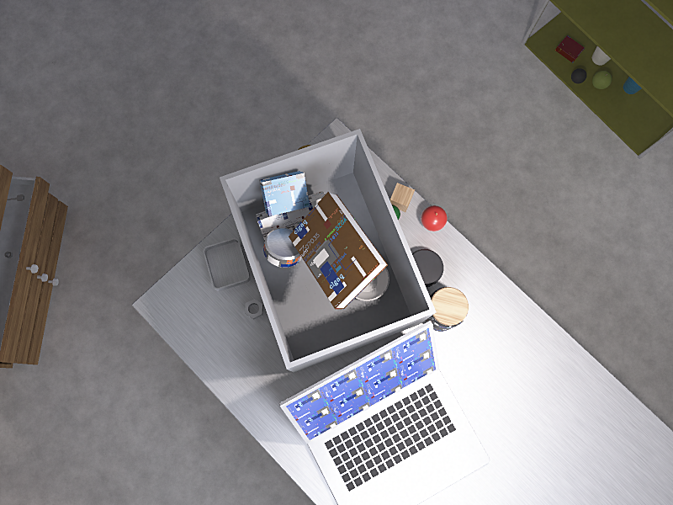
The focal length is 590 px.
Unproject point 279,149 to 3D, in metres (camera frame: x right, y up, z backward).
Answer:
(-0.216, 0.391, -2.232)

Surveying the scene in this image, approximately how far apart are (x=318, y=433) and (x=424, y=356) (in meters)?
0.28

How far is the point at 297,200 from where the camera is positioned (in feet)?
4.07

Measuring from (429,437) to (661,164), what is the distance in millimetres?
1601

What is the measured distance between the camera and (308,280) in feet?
4.41

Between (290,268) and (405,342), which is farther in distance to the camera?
(290,268)

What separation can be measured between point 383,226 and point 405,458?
0.50 m

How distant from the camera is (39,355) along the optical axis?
204.8 cm

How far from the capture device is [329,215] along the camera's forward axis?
1.17m

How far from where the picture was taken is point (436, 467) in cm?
124.8

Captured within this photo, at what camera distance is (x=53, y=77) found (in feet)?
7.51

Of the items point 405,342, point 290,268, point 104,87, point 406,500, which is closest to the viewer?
point 405,342

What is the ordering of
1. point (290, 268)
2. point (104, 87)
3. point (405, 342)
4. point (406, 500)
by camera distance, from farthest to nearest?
point (104, 87) > point (290, 268) > point (406, 500) > point (405, 342)

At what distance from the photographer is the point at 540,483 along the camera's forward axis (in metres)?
1.25

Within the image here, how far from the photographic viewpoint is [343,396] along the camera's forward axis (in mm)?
1182

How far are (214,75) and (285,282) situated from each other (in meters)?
1.27

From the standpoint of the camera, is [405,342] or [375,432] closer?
[405,342]

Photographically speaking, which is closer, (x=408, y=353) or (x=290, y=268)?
(x=408, y=353)

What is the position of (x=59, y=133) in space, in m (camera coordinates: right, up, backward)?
(-1.054, 0.453, -2.236)

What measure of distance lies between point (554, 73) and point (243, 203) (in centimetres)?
156.9

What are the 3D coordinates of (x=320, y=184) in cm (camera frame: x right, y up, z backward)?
(-3.7, 16.1, -139.7)

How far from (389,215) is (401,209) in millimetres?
225

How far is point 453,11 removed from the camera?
237.6 cm
